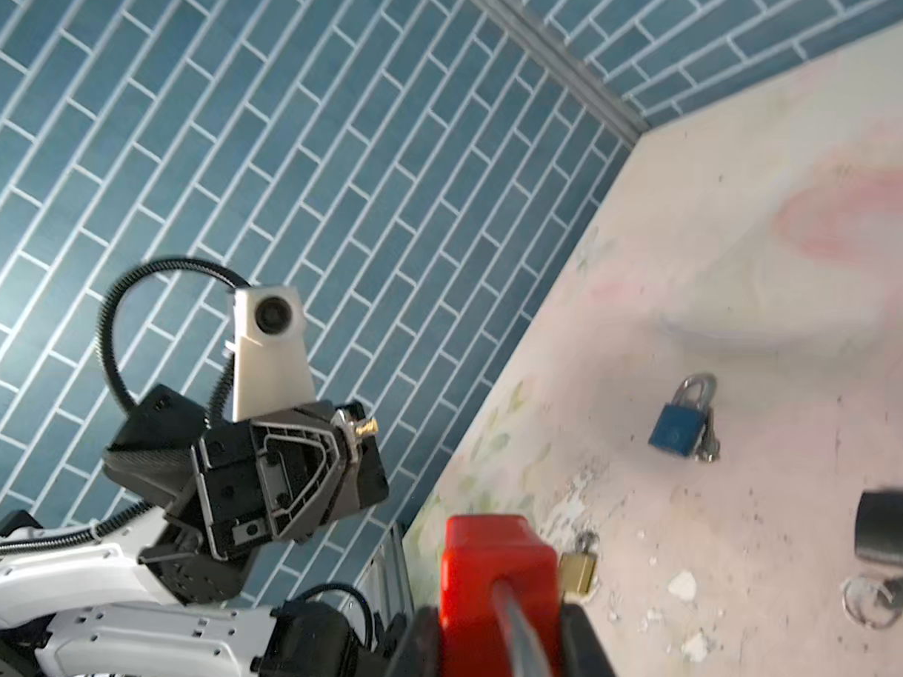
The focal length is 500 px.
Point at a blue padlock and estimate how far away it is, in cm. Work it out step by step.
Location: (681, 433)
Endpoints: (681, 456), (699, 374)
Apparent span = sqrt((699 - 681)^2 + (456 - 374)^2) = 84 px
Physical span ≈ 6.7 cm
Distance = focal length * physical span / apparent span = 500 * 6.7 / 84 = 39.9 cm
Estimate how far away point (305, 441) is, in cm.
26.3
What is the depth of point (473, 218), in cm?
80.3
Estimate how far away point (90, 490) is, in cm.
70.8
